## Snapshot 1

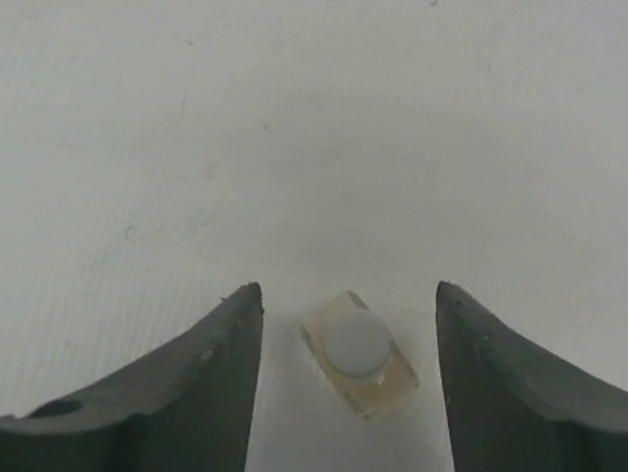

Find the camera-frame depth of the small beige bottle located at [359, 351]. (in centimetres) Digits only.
13.4
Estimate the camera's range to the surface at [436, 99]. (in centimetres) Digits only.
21.5
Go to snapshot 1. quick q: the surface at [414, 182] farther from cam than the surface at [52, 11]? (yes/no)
no
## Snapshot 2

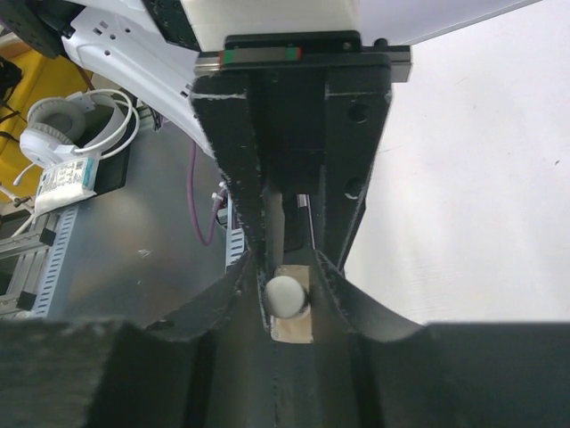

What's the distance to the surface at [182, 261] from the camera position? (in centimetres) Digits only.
53.0
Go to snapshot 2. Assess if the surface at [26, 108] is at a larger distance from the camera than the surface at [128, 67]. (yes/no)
yes
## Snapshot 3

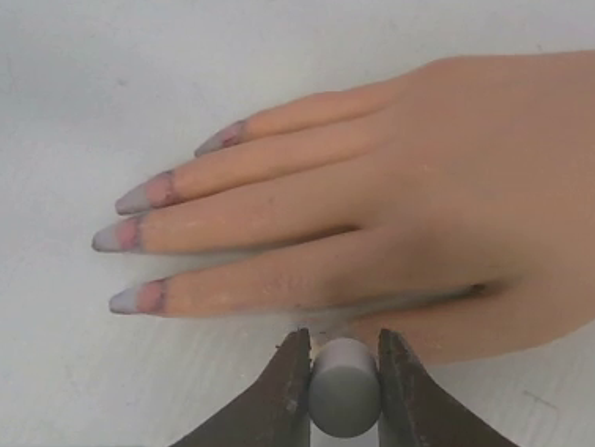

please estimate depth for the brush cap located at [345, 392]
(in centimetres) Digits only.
12.1
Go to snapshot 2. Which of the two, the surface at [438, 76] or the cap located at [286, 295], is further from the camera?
surface at [438, 76]
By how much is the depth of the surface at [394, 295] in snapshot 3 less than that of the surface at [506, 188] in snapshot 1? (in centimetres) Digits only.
3.0
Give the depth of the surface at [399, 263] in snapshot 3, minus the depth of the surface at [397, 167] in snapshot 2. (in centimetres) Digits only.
-32.4
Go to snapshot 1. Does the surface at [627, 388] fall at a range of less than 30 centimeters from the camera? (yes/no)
yes
